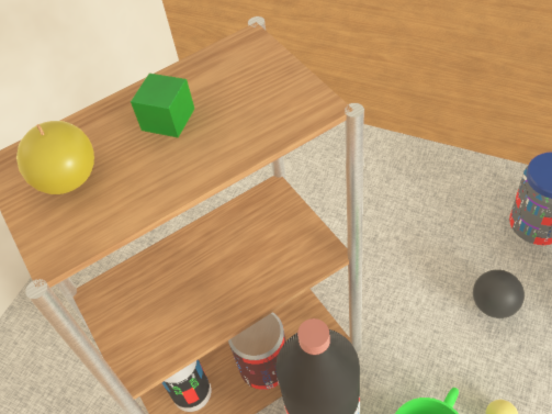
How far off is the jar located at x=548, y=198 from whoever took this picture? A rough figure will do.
Roughly 92 centimeters from the viewpoint.
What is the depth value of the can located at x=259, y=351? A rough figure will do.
That's 82 centimeters.
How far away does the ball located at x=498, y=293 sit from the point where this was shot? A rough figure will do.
About 90 centimeters from the camera.
